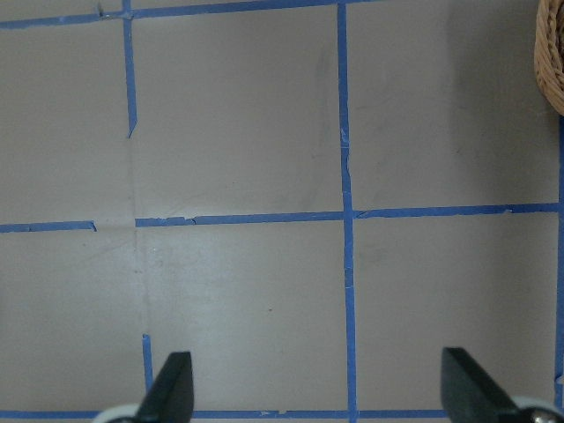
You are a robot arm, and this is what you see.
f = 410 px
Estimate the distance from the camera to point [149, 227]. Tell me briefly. Estimated at 48.3 centimetres.
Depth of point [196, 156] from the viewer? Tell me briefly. Somewhere near 47.2 centimetres.
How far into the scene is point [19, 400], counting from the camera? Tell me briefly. 51.4 centimetres.
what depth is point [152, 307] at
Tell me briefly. Roughly 49.2 centimetres.
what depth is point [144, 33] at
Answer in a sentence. Point [144, 33] sits about 46.3 centimetres away.
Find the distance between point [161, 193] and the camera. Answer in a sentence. I'd say 47.8 centimetres.
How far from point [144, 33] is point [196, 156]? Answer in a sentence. It's about 15.1 centimetres.
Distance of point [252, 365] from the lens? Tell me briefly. Approximately 49.0 centimetres.
